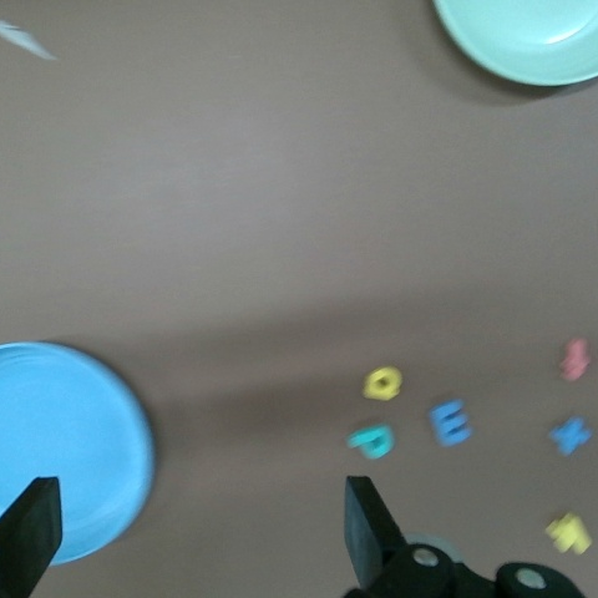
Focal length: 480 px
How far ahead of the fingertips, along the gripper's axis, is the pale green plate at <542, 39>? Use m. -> Around 0.246 metres to go.
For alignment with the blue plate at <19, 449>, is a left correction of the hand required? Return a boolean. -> True
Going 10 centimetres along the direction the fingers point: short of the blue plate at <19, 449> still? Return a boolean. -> True
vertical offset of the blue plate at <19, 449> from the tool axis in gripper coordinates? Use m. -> The TCP, moving up or down in the gripper frame to center on the blue plate at <19, 449>, needs to go 0.089 metres down.
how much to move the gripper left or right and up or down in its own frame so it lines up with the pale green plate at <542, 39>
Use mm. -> It's 258 millimetres right and 256 millimetres up in the gripper's frame.
